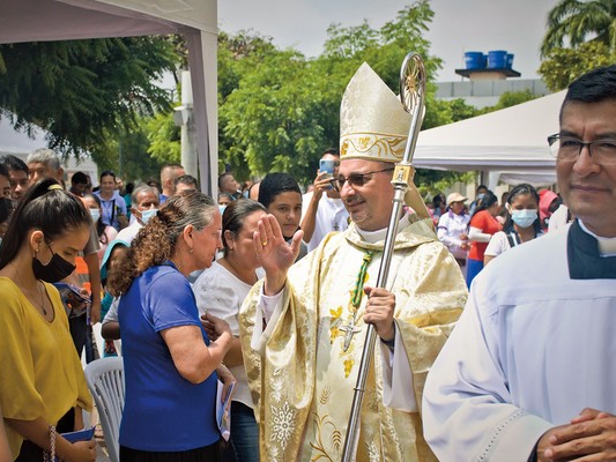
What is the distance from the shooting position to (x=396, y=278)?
3.26m

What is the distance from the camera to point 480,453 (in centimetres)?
214

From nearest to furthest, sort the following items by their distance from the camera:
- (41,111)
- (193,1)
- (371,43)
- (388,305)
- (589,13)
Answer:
1. (388,305)
2. (193,1)
3. (41,111)
4. (589,13)
5. (371,43)

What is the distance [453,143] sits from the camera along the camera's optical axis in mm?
8998

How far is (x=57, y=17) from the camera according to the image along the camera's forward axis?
5.85m

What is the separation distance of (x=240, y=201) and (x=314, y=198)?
1561mm

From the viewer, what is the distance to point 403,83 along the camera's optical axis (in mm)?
2892

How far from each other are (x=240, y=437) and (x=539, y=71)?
1591 centimetres

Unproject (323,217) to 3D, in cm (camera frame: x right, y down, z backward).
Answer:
(11, -10, -621)

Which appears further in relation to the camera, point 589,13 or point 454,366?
point 589,13

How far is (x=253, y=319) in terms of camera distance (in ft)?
11.2

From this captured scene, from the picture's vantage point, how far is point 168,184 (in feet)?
24.5

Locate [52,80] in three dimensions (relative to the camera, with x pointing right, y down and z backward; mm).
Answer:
(-2149, -1269, -6869)

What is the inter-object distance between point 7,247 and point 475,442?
1.97 meters

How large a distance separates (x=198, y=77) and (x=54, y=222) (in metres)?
3.00

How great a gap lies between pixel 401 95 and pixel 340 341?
3.35 feet

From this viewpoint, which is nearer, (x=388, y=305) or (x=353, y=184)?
(x=388, y=305)

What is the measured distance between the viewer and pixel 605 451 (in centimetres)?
187

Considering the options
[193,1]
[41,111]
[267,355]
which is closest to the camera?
[267,355]

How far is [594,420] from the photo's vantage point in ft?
6.25

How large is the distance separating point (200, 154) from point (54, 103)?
1.83 meters

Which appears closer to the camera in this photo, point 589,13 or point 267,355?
point 267,355

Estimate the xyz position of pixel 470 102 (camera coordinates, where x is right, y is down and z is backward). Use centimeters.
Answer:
(719, -568, -3589)
